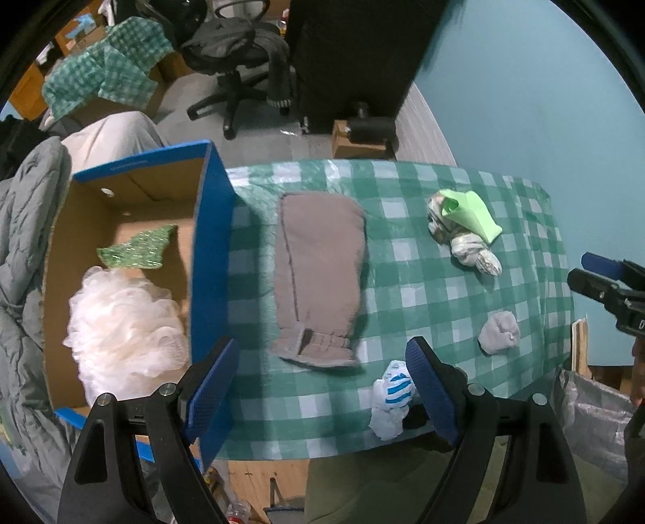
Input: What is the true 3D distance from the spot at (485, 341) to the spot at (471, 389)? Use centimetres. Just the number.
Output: 26.7
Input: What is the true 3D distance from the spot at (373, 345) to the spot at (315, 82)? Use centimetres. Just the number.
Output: 98.8
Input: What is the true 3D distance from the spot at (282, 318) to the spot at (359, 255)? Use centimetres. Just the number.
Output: 10.3
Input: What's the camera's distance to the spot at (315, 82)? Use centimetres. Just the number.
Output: 78.2
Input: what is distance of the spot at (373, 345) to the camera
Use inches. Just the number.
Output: 10.9
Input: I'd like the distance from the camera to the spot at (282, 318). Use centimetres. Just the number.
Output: 24.3
